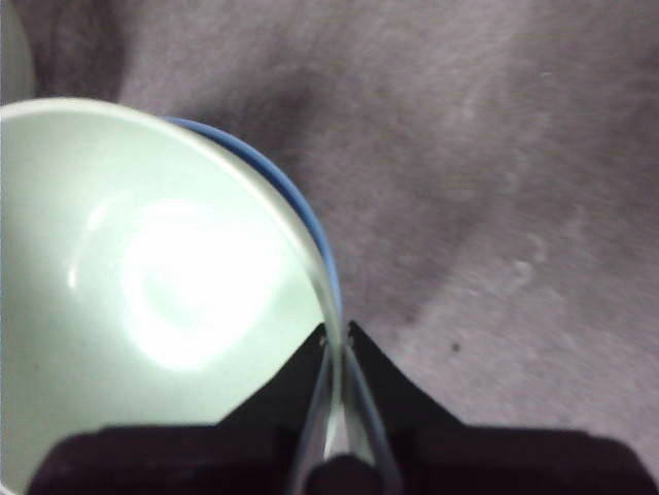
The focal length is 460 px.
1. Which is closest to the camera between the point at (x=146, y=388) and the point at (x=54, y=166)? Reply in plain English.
Of the point at (x=146, y=388) and the point at (x=54, y=166), the camera is closer to the point at (x=54, y=166).
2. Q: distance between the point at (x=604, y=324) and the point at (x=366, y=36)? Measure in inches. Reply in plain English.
The Euclidean distance from the point at (x=604, y=324) to the point at (x=366, y=36) measures 6.6 in.
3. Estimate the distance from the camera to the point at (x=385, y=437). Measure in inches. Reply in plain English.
The depth of the point at (x=385, y=437) is 3.0 in.
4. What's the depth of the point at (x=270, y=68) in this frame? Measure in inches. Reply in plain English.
Along the camera's viewing axis, the point at (x=270, y=68) is 8.4 in out.
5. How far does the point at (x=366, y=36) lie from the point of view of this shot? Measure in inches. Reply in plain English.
The point at (x=366, y=36) has a depth from the camera of 8.2 in.
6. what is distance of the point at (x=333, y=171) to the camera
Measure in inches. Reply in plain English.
Measured from the camera, the point at (x=333, y=171) is 8.5 in away.
